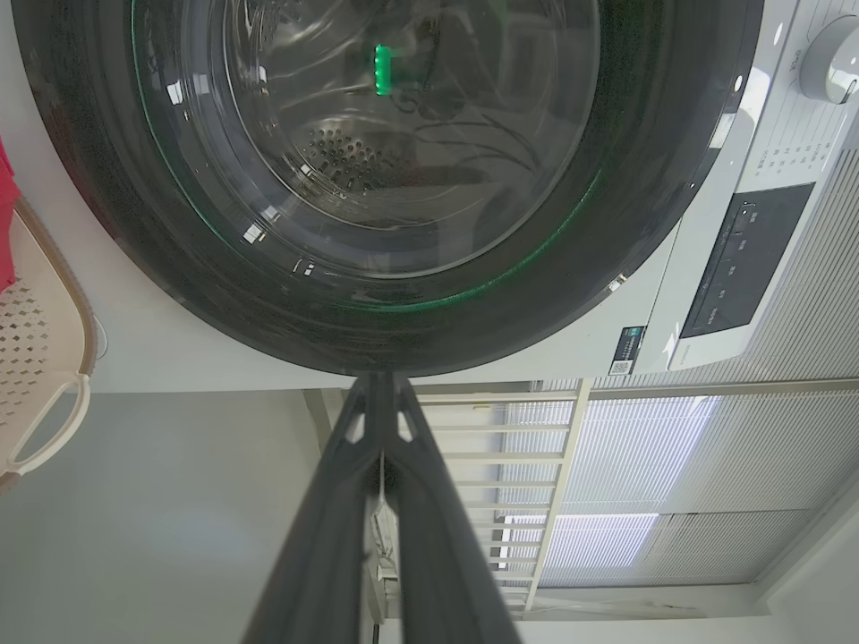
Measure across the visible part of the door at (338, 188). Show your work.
Physical span ≈ 43.5 cm
Endpoints: (84, 188), (700, 188)
Span in pixels = 700 − 84 = 616 px
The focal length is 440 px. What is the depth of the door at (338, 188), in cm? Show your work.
Distance from the camera = focal length × physical span ÷ span in pixels = 440 × 43.5 ÷ 616 = 31.1 cm
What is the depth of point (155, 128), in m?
0.305
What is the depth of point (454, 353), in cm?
38.9
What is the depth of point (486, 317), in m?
0.369
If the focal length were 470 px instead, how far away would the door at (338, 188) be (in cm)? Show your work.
Distance from the camera = focal length × physical span ÷ span in pixels = 470 × 43.5 ÷ 616 = 33.2 cm
